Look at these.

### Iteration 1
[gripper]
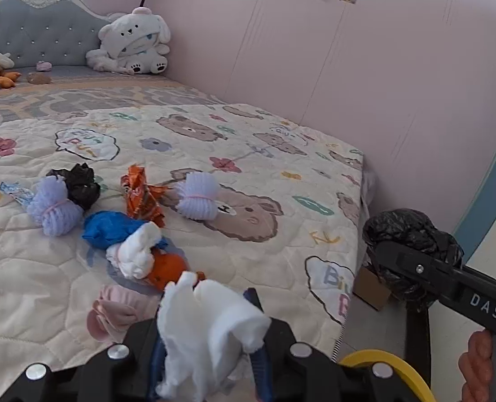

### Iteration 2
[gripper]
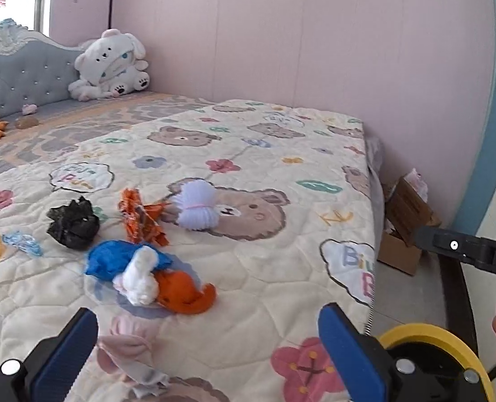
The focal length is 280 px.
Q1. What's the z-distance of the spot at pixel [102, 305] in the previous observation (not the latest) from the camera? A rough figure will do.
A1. 16 centimetres


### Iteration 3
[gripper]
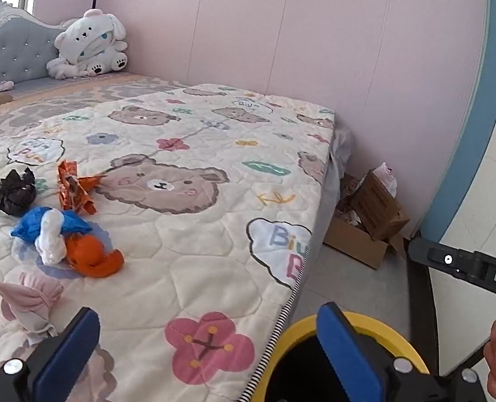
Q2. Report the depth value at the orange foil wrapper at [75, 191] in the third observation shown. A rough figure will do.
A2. 34 centimetres

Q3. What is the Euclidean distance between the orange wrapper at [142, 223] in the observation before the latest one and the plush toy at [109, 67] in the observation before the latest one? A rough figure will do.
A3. 202 centimetres

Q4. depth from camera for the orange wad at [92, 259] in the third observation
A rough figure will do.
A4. 25 centimetres

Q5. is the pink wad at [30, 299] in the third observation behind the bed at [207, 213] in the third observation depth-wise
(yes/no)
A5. No

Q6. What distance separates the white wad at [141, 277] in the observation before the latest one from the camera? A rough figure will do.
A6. 23 centimetres

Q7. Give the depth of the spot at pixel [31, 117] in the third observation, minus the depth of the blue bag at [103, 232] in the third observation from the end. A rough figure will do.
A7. 51 centimetres

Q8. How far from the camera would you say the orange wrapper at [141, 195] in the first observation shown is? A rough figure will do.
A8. 34 centimetres

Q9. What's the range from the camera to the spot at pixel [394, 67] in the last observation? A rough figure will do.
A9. 129 centimetres

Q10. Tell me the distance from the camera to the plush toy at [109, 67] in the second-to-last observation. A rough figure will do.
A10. 178 centimetres

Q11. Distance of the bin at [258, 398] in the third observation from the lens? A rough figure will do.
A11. 21 centimetres

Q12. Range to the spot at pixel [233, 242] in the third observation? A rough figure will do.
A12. 38 centimetres

